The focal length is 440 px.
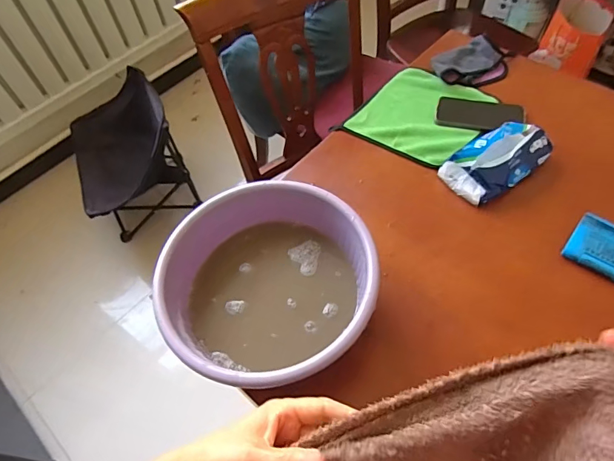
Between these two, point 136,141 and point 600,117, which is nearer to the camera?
point 600,117

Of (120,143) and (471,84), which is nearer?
(471,84)

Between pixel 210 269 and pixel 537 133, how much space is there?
0.587 m

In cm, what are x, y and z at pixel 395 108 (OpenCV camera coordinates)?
(17.5, -24.0, 86.2)

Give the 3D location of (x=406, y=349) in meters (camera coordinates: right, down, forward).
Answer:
(0.140, 0.167, 0.614)

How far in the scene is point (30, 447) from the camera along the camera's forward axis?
1.200 metres

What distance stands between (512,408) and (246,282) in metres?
0.439

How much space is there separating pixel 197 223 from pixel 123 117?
1.101 m

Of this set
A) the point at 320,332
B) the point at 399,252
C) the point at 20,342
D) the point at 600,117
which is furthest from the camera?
the point at 20,342

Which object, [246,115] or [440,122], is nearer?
[440,122]

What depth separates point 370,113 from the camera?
0.864 m

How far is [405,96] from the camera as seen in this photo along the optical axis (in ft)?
2.873

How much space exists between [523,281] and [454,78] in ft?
1.476

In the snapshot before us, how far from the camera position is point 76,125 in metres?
1.614

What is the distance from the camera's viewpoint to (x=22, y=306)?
153.6cm

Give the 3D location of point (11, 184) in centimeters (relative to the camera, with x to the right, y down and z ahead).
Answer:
(-118.3, -18.3, 174.6)

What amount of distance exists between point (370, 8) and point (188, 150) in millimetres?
964

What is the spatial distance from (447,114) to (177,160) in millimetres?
1096

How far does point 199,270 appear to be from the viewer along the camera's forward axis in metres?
0.668

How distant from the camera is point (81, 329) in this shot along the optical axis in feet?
5.137

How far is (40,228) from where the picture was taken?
1.636m

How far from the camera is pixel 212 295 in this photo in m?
0.650

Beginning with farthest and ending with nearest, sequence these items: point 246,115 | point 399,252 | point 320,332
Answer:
point 246,115 > point 399,252 > point 320,332
